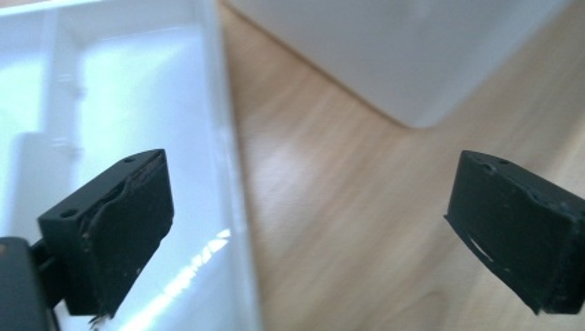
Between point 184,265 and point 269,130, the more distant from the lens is point 269,130.
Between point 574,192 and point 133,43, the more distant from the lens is point 133,43.
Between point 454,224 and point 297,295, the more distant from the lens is point 297,295.
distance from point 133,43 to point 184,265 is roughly 13.7 cm
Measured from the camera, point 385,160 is 15.3 cm away.
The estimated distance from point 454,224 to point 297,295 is 7.7 cm.
